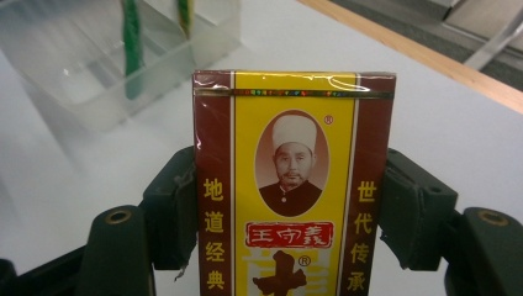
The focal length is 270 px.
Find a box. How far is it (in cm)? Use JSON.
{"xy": [291, 127], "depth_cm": 7.6}
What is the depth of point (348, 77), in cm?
7.3
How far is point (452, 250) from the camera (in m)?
0.066
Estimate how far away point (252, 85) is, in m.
0.074
